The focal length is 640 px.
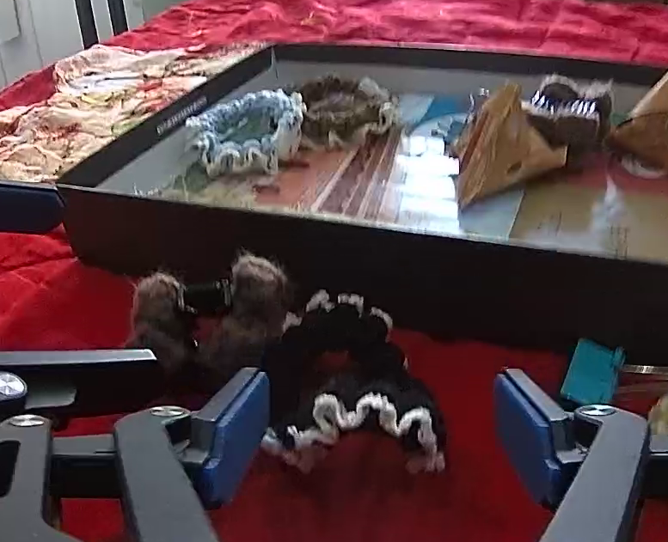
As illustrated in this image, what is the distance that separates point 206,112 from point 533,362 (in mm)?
256

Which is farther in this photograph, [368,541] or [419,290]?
[419,290]

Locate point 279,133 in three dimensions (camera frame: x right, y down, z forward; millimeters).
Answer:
(-29, -71, 327)

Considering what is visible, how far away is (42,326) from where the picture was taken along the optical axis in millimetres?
251

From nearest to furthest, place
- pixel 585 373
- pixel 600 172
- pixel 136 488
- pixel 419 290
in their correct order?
pixel 136 488
pixel 585 373
pixel 419 290
pixel 600 172

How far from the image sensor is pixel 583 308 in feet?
0.633

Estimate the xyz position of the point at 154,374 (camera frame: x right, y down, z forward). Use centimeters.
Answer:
(-4.8, 2.8, 16.6)

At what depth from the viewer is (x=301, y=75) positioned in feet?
1.402

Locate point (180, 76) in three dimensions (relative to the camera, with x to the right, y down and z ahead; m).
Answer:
(-0.136, -0.167, 0.529)

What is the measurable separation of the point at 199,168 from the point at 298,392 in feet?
0.660

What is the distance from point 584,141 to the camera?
288mm

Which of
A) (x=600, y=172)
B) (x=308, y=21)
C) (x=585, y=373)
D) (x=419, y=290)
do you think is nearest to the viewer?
(x=585, y=373)

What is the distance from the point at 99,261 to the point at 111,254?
12mm

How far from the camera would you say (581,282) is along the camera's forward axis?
0.188 meters

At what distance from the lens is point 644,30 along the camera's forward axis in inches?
20.11

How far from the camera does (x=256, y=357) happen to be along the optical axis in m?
0.190

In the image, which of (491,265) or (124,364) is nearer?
(124,364)

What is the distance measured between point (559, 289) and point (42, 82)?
20.83 inches

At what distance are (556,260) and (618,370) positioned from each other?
1.68 inches

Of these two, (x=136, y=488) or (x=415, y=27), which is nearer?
(x=136, y=488)

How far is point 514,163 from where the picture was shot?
27.8 cm

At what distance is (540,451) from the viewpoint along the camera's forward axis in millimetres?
98

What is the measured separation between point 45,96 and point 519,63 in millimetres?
411
